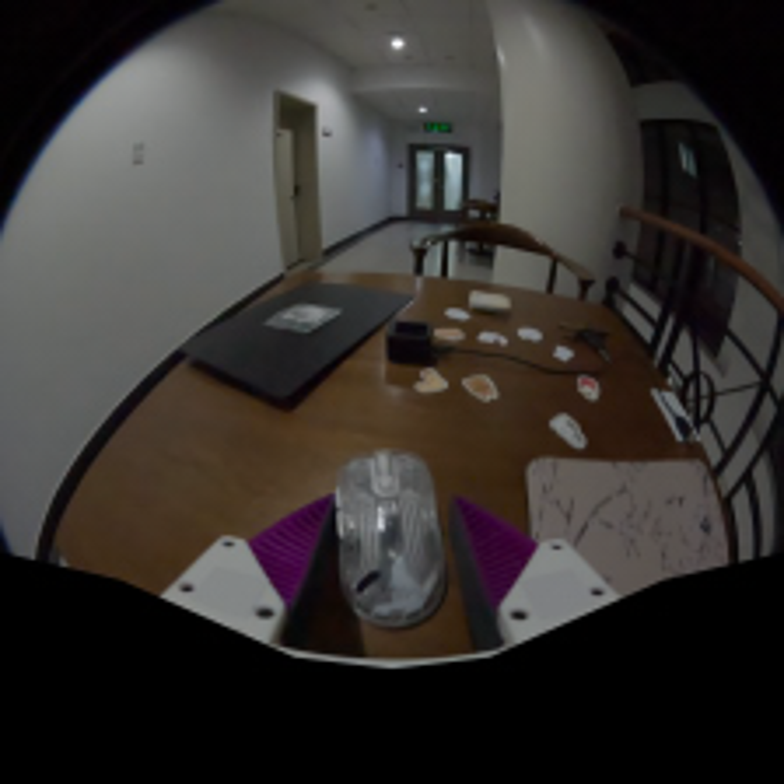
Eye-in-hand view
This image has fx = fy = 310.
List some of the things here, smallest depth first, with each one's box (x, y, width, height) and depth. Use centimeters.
1. paper sticker: [550, 413, 38, 35]; 26.8 cm
2. paper sticker: [462, 374, 38, 28]; 31.7 cm
3. paper sticker: [578, 374, 24, 28]; 31.7 cm
4. paper sticker: [413, 368, 35, 28]; 32.0 cm
5. black power adapter: [385, 322, 49, 42]; 33.8 cm
6. black laptop: [182, 284, 231, 122]; 35.6 cm
7. wooden chair: [410, 220, 185, 81]; 109.7 cm

